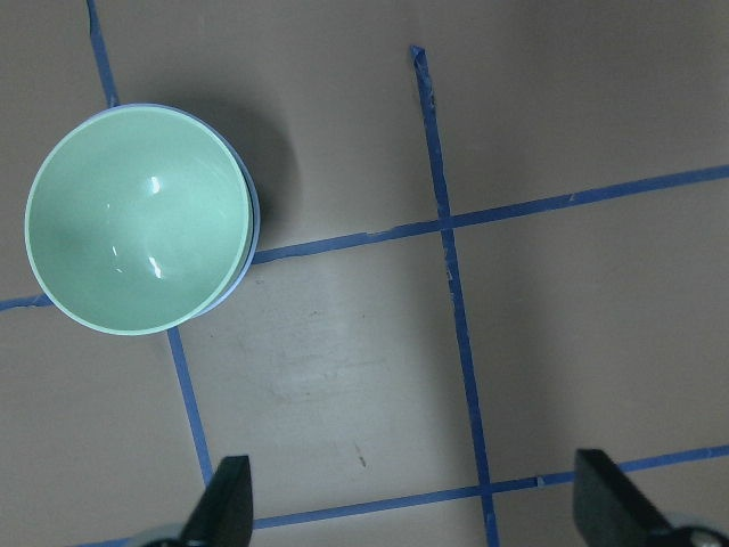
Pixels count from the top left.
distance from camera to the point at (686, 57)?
0.400 meters
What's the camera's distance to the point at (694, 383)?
0.446 meters
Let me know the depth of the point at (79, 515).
0.478 meters
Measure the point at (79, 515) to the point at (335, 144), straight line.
0.404 meters
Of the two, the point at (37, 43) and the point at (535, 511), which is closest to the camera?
the point at (37, 43)
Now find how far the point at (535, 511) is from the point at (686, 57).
0.393 meters
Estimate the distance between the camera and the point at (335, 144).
0.416 meters
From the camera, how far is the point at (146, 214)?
0.417 meters
